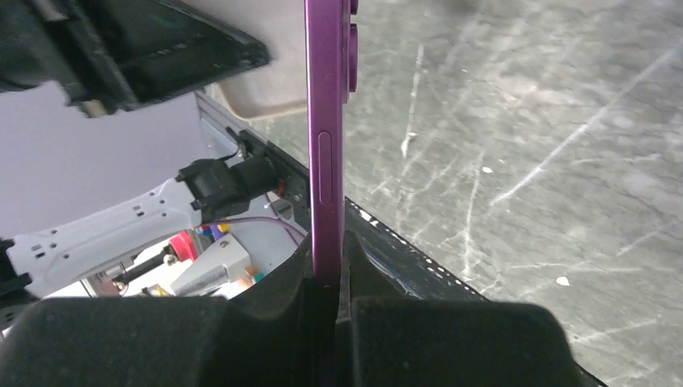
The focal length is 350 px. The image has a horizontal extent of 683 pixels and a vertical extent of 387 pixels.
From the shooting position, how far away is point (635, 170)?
0.211 meters

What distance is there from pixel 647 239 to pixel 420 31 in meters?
0.217

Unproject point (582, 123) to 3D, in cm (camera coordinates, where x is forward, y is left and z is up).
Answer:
(22.2, -15.1, 4.4)

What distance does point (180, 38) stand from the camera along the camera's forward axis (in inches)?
7.49

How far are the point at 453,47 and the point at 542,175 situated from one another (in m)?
0.117

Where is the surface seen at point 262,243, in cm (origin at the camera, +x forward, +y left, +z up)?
(81.2, 19.9, -11.9)

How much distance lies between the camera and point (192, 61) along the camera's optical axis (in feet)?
0.649

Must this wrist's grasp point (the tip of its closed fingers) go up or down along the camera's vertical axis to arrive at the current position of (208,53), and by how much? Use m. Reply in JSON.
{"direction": "up", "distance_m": 0.097}

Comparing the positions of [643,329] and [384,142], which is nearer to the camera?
[643,329]

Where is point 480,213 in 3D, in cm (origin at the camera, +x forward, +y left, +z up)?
(31.2, -11.9, -1.9)

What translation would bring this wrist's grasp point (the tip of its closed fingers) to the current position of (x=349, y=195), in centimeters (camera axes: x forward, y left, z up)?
(30.9, -0.9, 1.4)

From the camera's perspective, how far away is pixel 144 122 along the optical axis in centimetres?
69.2

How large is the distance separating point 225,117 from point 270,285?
24.99 inches

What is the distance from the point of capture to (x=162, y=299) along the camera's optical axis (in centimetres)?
3.4

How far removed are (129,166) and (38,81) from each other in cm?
59.5

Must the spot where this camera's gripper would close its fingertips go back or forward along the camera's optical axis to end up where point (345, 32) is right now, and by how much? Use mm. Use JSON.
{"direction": "back", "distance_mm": 69}

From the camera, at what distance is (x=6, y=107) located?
0.542 metres

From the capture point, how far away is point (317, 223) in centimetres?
9.2

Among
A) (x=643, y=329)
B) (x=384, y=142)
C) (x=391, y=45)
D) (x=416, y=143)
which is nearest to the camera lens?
(x=643, y=329)

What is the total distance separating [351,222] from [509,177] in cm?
24.5

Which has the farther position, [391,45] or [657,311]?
[391,45]

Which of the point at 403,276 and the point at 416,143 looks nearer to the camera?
the point at 416,143

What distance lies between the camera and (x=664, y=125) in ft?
0.631

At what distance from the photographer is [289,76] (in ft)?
0.726

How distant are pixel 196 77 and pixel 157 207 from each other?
1.040ft

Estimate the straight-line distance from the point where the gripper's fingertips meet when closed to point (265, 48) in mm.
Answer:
126

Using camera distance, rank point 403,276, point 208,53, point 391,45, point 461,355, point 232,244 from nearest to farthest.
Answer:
point 461,355, point 208,53, point 391,45, point 403,276, point 232,244
